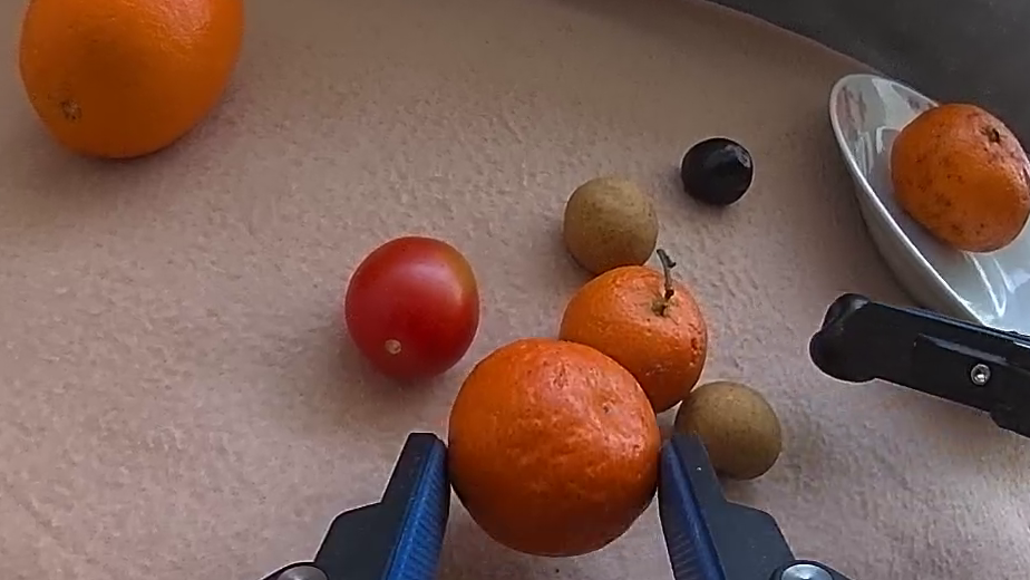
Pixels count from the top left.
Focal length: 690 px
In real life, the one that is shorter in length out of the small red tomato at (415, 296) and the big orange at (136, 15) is the small red tomato.
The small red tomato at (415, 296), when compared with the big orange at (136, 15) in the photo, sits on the right.
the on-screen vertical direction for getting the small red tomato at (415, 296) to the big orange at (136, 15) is up
